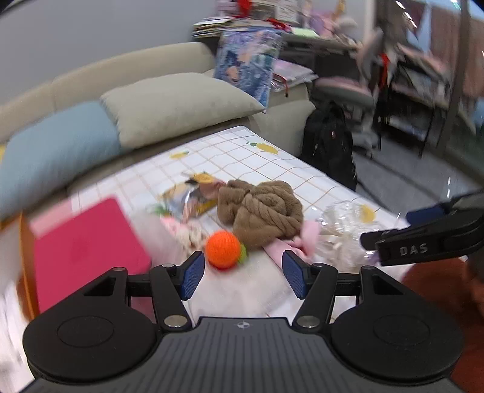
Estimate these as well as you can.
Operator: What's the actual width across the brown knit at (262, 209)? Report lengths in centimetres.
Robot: 12 cm
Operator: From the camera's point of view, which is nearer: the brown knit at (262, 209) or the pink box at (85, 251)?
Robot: the pink box
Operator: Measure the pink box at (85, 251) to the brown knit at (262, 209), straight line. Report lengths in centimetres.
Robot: 22 cm
